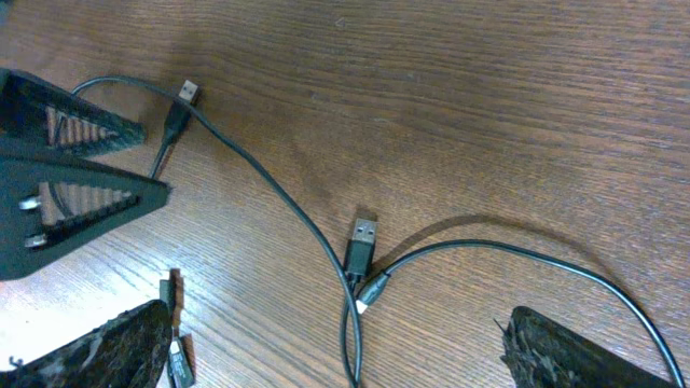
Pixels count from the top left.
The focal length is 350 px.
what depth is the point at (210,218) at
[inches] Approximately 9.5 inches
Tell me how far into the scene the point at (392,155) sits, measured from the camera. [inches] Approximately 7.6 inches
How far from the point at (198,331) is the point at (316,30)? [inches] Approximately 8.4 inches
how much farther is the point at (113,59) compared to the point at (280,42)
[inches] Approximately 2.8 inches
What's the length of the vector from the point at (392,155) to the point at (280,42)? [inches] Approximately 4.3 inches
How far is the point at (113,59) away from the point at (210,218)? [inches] Approximately 7.1 inches
